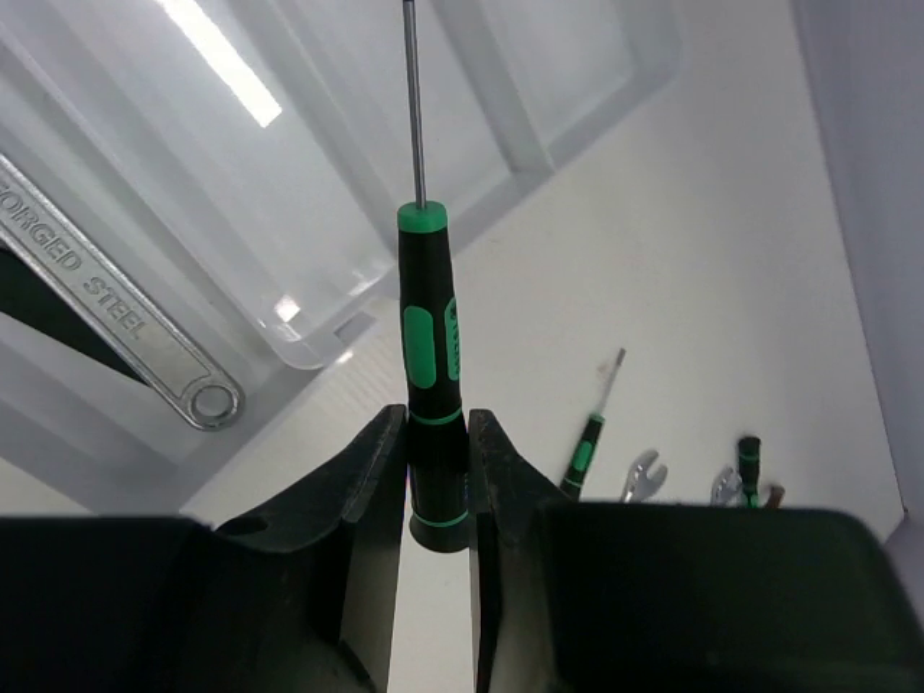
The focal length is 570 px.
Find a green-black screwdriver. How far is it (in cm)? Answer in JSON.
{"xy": [438, 436], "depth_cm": 13.5}
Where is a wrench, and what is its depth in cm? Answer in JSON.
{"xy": [643, 484], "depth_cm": 44.1}
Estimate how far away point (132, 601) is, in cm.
3.1
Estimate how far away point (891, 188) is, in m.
0.437
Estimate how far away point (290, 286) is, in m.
0.263
